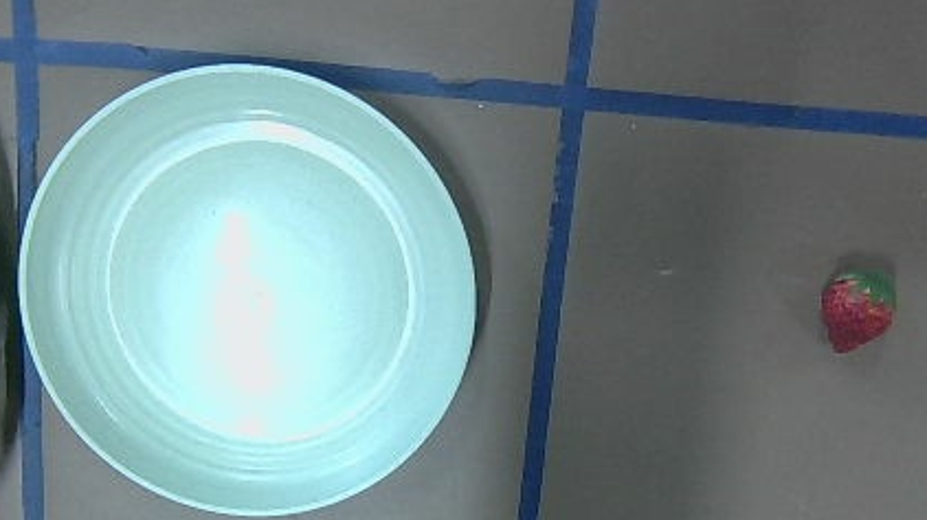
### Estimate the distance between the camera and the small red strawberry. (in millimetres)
about 451 mm

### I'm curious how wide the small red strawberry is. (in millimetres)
about 29 mm

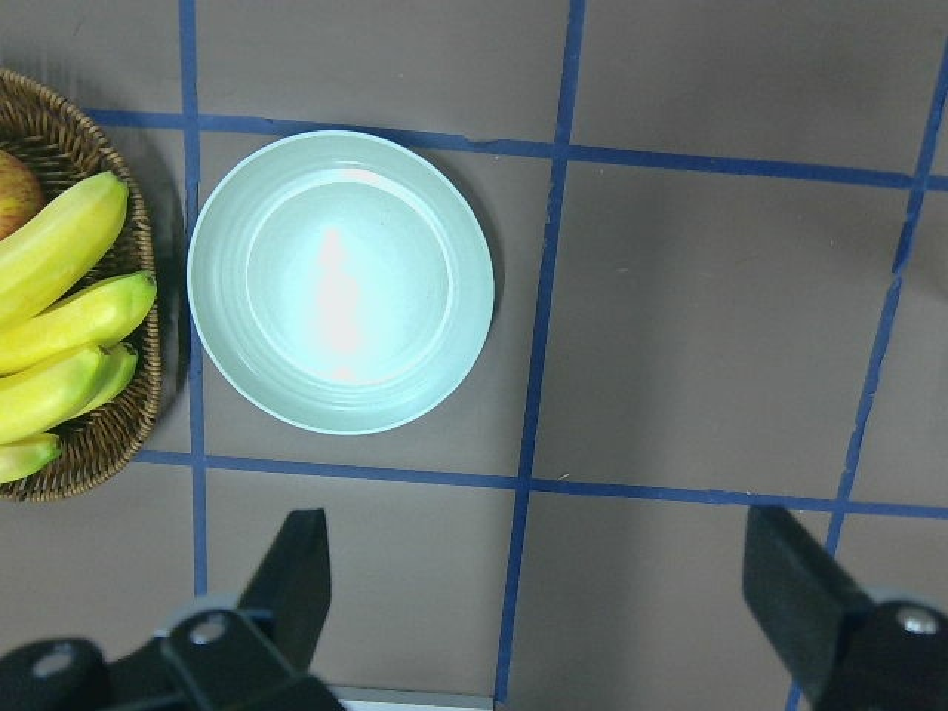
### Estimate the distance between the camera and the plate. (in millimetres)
about 462 mm

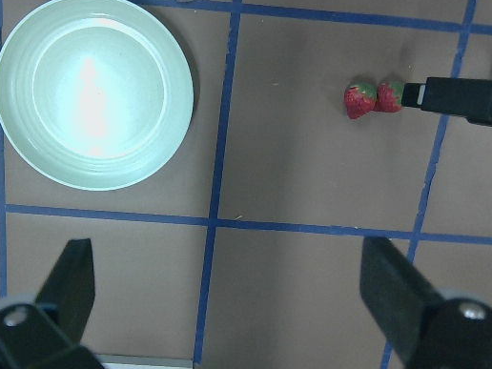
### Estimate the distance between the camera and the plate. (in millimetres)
about 459 mm

